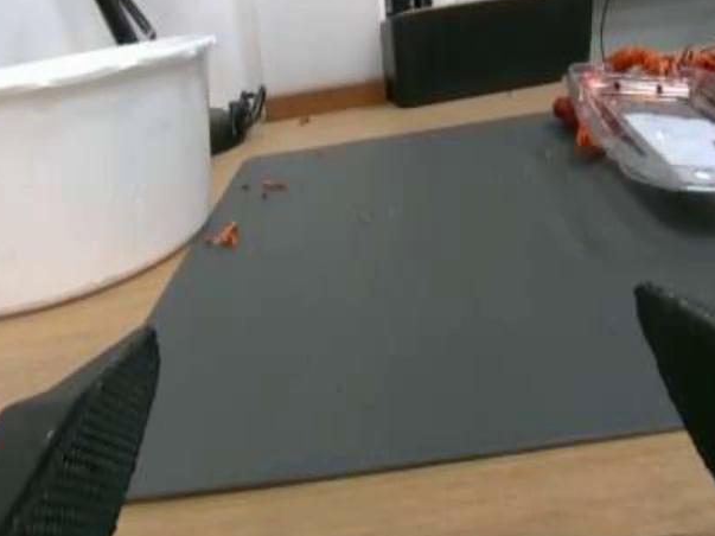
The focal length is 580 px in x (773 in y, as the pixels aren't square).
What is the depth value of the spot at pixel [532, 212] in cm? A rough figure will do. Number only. 33
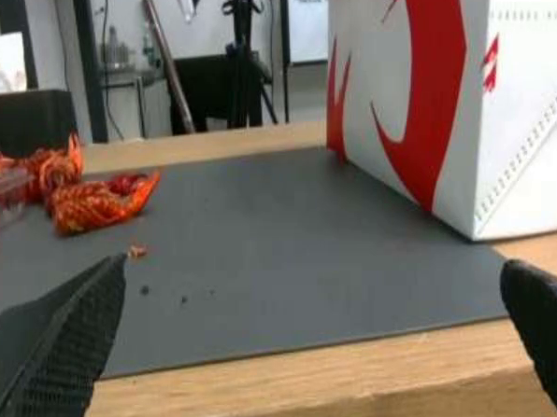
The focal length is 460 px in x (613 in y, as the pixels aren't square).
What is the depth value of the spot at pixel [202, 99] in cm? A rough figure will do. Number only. 289
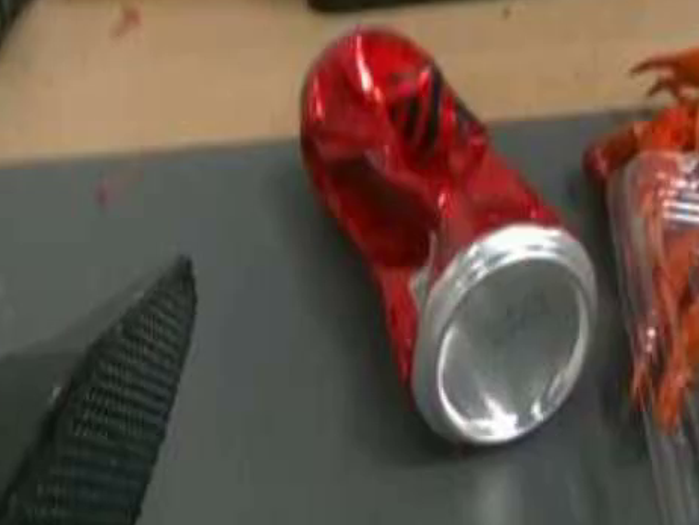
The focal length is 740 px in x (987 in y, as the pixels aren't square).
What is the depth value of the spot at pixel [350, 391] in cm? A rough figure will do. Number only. 23
